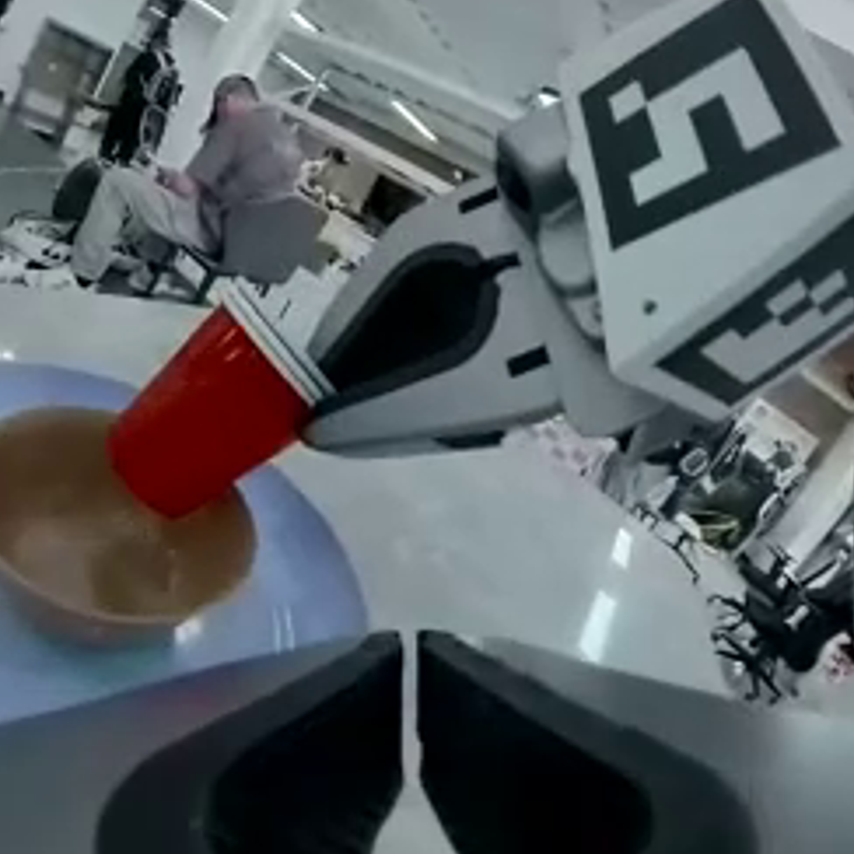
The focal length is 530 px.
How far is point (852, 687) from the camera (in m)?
2.317
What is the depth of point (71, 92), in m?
4.770
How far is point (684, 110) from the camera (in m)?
0.102
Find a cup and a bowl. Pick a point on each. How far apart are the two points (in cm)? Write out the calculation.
Cup: at (239, 390), depth ≈ 18.6 cm
Bowl: at (99, 572), depth ≈ 20.7 cm
Offset in the image plane ≈ 11.2 cm
Depth offset = 20.7 − 18.6 = 2.1 cm
Total distance = √(offset in the image plane² + depth offset²) = √(11.2² + 2.1²) = 11.4 cm
